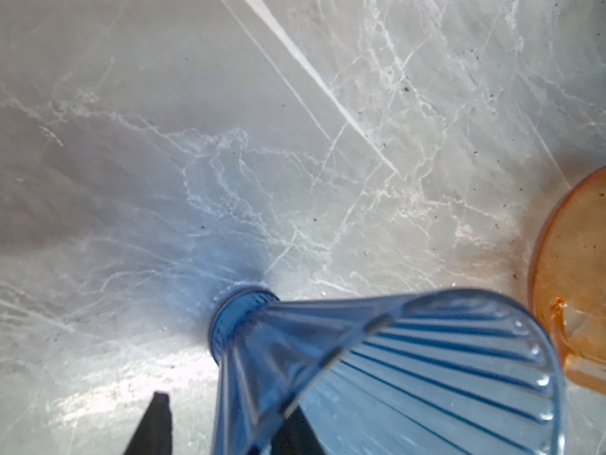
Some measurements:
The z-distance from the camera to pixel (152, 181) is 5 in.
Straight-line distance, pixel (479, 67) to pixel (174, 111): 5 in.
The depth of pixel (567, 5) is 8 in.
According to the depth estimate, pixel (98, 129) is 4 in from the camera.
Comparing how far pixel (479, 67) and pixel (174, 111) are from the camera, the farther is pixel (479, 67).
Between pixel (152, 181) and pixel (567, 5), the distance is 8 in.
